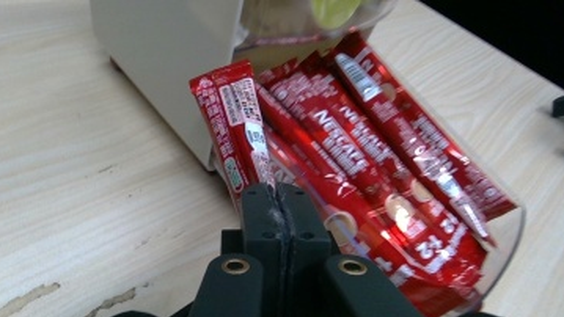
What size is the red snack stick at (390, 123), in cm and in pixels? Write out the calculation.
True size: about 14.3 cm
Endpoints: (332, 54), (491, 242)
Size in the image = sqrt((491 - 332)^2 + (242 - 54)^2) = 246 px
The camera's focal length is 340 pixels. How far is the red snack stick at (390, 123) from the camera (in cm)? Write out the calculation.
Distance from the camera = focal length * true size / size in the image = 340 * 14.3 / 246 = 19.8 cm
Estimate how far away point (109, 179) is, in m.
0.214
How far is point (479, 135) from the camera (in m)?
0.347
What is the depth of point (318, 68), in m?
0.220
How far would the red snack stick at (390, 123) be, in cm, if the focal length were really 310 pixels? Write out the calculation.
Distance from the camera = focal length * true size / size in the image = 310 * 14.3 / 246 = 18.0 cm
